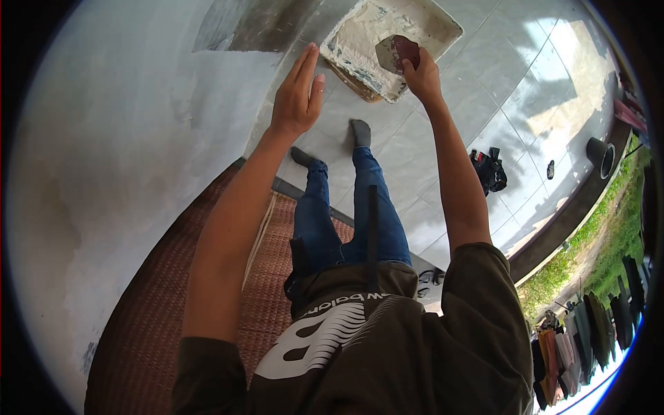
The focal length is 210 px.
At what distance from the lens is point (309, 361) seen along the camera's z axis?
8.20 inches

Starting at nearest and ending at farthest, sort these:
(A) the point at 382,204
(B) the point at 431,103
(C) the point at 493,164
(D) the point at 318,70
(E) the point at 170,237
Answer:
(B) the point at 431,103 → (A) the point at 382,204 → (E) the point at 170,237 → (D) the point at 318,70 → (C) the point at 493,164

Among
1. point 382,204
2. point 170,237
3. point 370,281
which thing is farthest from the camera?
point 170,237

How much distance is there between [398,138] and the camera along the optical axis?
3.577ft

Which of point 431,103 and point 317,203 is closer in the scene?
point 431,103

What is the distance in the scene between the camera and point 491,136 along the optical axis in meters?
1.010

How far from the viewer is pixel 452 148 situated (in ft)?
0.979

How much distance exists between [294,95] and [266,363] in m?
0.374

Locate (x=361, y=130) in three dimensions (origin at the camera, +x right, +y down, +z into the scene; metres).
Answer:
(0.161, -0.435, 1.060)

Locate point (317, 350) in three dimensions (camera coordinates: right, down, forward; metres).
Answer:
(-0.018, 0.172, 0.225)

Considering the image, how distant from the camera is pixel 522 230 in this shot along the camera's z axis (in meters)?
1.329

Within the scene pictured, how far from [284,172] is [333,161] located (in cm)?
31.4

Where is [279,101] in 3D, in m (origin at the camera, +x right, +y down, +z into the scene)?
(-0.086, -0.183, 0.309)

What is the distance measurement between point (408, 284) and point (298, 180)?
99.5 centimetres

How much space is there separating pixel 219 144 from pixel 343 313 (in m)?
0.880

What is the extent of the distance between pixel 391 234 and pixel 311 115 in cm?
37.0

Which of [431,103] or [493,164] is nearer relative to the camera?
[431,103]

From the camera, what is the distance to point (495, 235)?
1404mm

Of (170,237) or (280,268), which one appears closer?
(170,237)

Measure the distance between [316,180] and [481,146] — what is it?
1036 millimetres

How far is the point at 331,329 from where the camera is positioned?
0.262m

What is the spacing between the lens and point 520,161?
1.072 metres

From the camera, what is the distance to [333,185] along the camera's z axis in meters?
1.350
